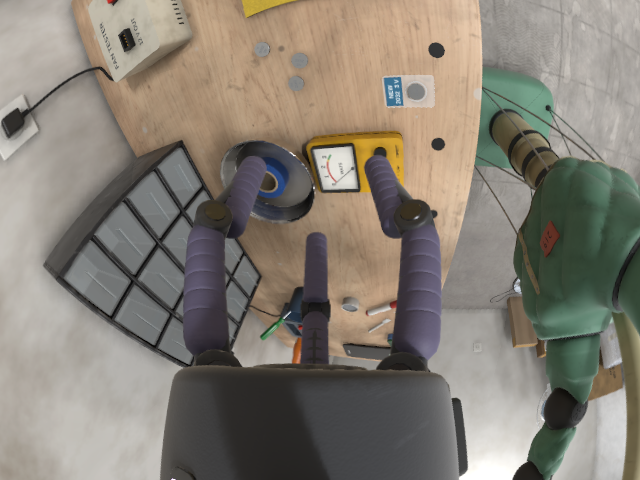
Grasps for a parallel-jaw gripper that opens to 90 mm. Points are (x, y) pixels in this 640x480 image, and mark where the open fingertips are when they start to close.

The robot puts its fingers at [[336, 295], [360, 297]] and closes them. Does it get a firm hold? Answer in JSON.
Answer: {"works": false, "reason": "slips"}

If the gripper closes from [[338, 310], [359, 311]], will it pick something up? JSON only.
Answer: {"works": false, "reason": "misses"}

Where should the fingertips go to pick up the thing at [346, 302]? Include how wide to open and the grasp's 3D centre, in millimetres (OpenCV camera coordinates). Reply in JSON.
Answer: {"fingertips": [[338, 300], [362, 304]], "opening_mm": 63, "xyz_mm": [80, 161, 613]}

